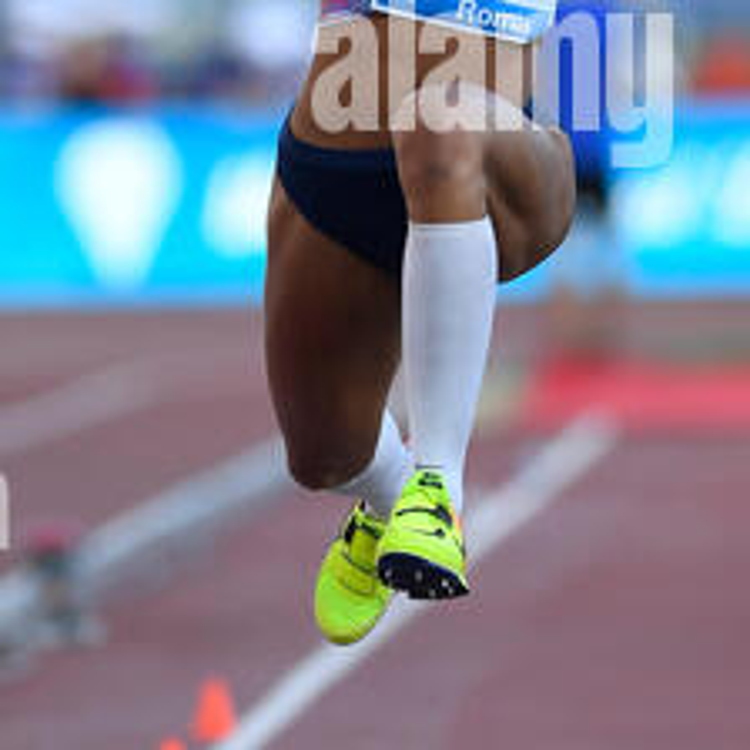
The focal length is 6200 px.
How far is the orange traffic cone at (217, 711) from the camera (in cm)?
1878.1
